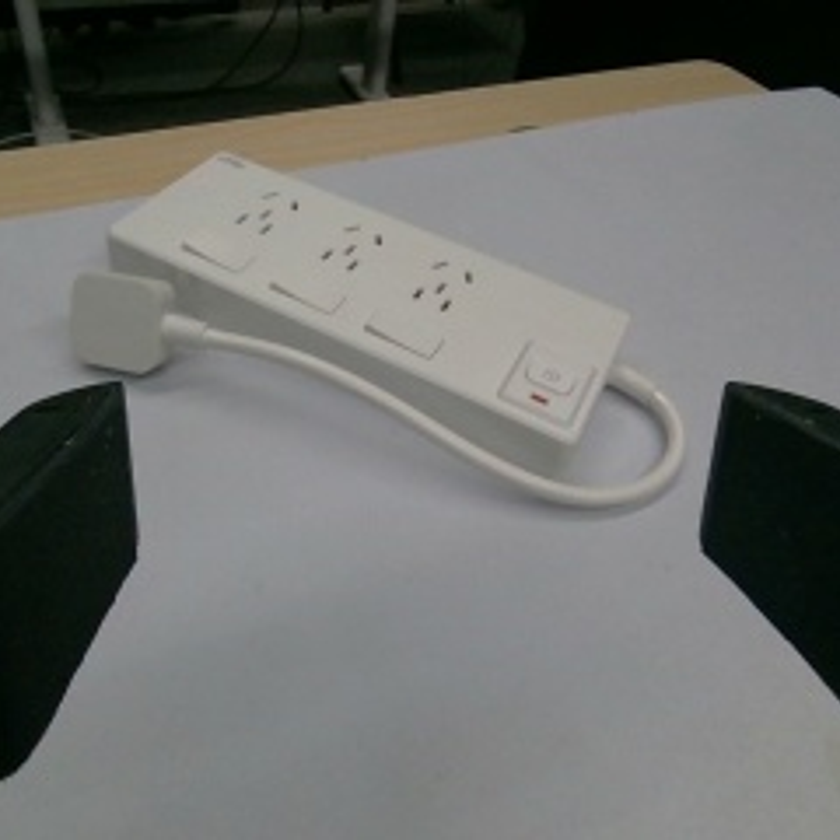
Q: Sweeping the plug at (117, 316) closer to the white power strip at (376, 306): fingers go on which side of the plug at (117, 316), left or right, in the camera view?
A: left
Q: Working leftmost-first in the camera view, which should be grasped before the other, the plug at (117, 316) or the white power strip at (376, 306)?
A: the plug
